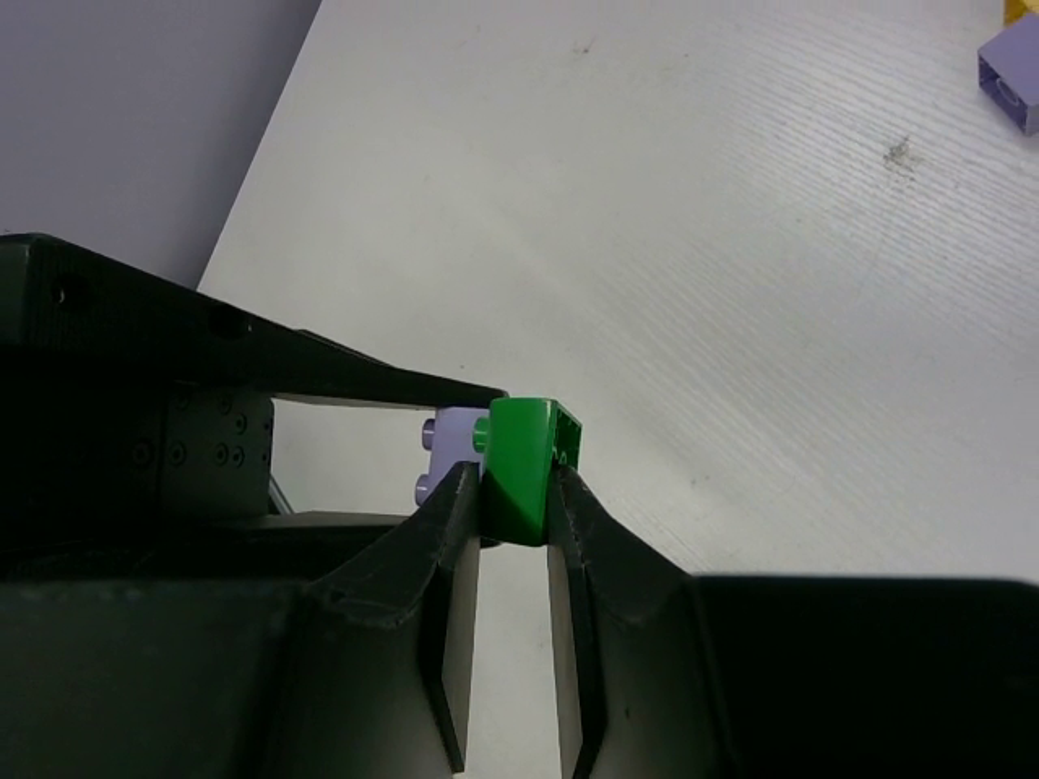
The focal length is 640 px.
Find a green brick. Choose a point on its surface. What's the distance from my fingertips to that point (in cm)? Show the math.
Where the fingertips would meet: pixel (514, 476), depth ≈ 14.9 cm
Green brick: pixel (528, 434), depth ≈ 14.4 cm
Ahead = object depth − fingertip depth = 14.4 − 14.9 = -0.5 cm
Right of the fingertips ≈ 0.3 cm
Down from the fingertips ≈ -1.0 cm
Distance = √(ahead² + right² + down²) = √((-0.5)² + 0.3² + (-1.0)²) = 1.2 cm
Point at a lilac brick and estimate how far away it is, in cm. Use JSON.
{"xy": [1008, 60], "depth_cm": 23.5}
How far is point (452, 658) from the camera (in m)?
0.08
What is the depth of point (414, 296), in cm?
46.1
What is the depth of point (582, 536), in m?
0.10
